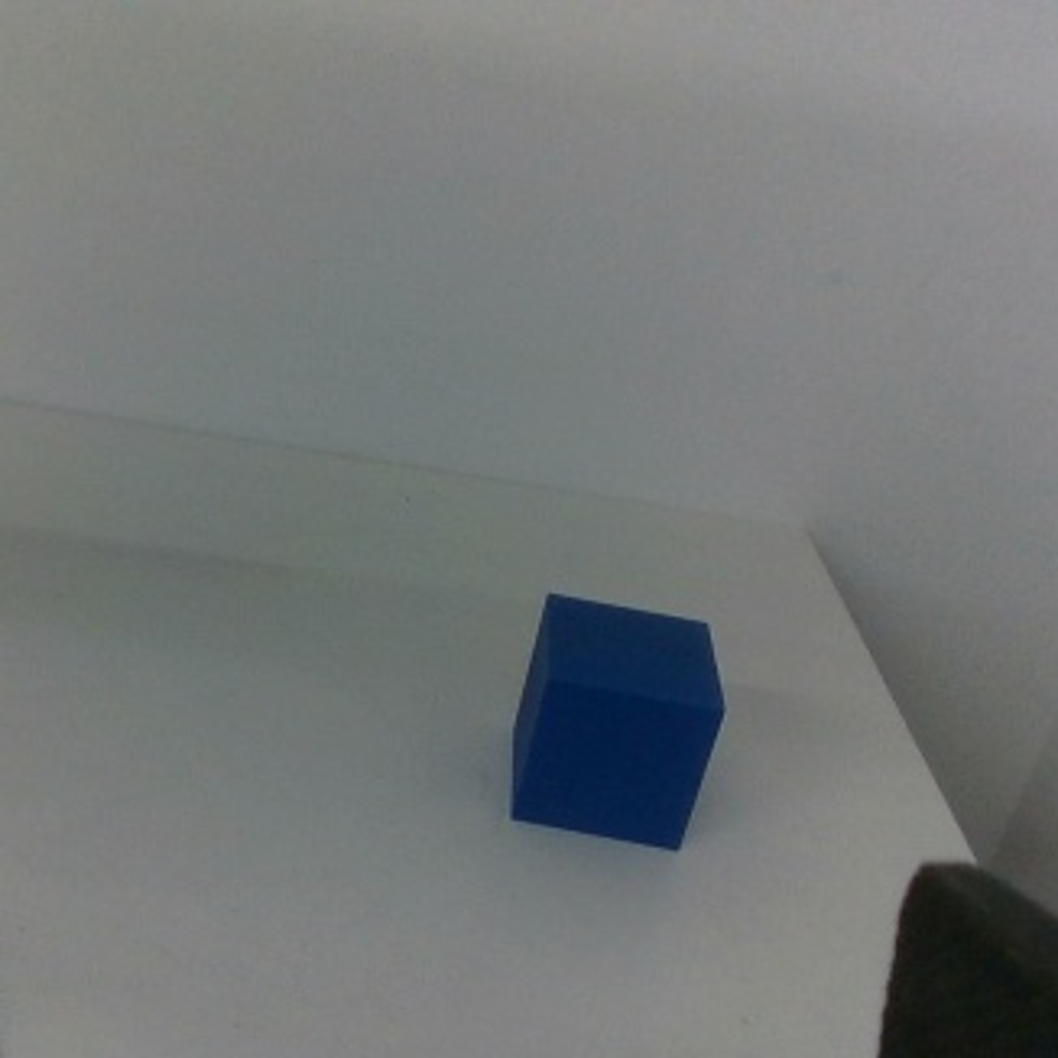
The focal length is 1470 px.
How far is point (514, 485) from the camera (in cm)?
65.1
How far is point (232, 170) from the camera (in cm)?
59.3
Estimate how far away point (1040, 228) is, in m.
0.59
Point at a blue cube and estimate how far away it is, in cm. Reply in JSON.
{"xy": [615, 722], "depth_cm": 39.8}
